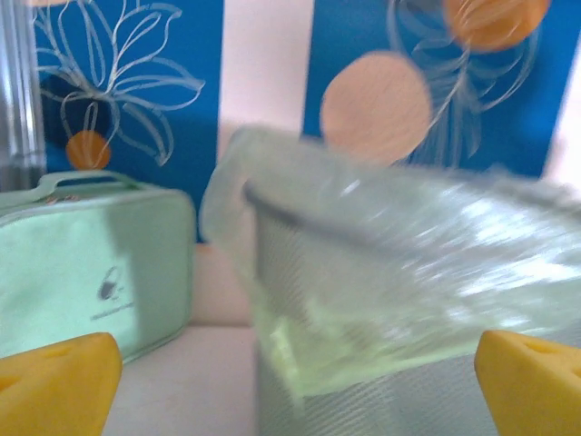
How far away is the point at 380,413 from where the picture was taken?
0.185 meters

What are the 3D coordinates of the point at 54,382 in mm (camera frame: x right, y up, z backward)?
(-48, -33, -71)

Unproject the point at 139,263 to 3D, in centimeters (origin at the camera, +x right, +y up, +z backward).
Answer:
(-18.8, -5.7, -44.1)

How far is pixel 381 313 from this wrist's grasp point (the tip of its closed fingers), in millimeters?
63

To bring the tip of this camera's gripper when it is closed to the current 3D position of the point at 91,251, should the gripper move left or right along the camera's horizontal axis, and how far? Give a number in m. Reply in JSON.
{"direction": "left", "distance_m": 0.218}

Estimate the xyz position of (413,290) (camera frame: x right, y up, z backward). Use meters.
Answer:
(0.048, -0.029, -0.140)

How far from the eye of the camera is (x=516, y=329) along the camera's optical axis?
14.5cm

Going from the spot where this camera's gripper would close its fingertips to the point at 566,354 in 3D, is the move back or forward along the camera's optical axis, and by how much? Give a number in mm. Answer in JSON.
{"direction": "back", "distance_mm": 20}

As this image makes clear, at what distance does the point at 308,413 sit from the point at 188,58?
1.565 ft

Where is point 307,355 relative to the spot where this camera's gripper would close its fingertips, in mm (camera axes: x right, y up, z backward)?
(6, -33, -81)

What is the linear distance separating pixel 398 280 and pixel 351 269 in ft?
0.062

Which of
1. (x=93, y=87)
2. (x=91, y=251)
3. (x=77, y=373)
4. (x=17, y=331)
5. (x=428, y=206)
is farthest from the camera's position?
(x=93, y=87)

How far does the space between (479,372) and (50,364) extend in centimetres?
10.2

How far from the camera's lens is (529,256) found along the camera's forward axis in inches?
5.39

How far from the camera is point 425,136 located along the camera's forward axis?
1.834 feet

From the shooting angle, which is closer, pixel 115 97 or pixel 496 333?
pixel 496 333

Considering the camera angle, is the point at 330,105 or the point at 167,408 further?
the point at 330,105

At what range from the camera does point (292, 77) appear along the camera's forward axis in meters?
0.520

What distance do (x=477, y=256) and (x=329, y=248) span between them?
0.056 m

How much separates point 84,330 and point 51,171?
262mm

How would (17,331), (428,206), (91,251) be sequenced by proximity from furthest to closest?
(91,251) → (17,331) → (428,206)

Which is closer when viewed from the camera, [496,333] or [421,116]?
[496,333]

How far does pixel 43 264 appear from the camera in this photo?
0.344 metres

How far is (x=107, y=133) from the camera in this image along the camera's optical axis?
51.8 centimetres

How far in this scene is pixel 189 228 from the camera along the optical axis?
49.4 cm

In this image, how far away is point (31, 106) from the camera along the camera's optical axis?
487 mm

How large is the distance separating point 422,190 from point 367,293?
4.7 centimetres
